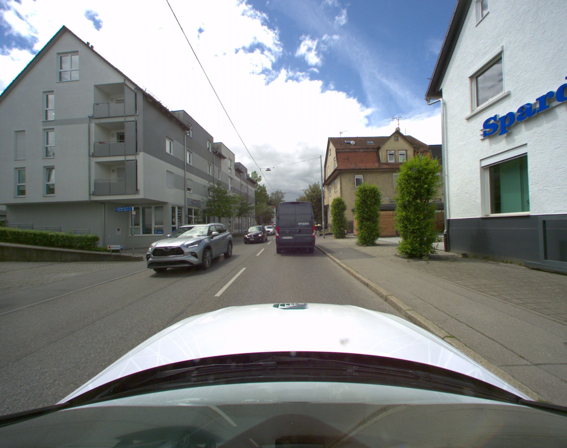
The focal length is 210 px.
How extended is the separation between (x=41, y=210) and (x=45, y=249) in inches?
418

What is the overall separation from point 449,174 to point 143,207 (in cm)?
2158

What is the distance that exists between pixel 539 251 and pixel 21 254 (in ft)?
67.9

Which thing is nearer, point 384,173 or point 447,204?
point 447,204

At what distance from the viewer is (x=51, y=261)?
1074 cm

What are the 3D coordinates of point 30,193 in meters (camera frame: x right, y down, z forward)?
(-19.84, -2.26, 16.40)

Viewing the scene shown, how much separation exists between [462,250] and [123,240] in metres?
23.1

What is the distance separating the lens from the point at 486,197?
7.32m

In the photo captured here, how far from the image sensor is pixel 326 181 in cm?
3216

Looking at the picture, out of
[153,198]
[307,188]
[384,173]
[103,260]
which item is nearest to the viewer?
[103,260]

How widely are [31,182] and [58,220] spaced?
3222mm

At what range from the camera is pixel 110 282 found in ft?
21.3

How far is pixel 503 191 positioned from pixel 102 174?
2448 centimetres

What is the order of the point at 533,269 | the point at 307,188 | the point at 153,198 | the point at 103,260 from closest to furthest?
the point at 533,269
the point at 103,260
the point at 153,198
the point at 307,188

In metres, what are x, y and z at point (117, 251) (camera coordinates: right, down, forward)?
(-10.31, 1.72, 12.87)

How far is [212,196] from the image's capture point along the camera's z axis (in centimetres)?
2339

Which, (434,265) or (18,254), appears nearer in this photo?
(434,265)

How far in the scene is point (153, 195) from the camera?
16.4 m

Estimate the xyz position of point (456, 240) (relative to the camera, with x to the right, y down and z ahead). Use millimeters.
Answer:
(6656, 679, 8343)

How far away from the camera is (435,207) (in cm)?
779

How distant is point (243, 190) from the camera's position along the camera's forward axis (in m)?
39.5

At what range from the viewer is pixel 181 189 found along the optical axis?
66.2 ft
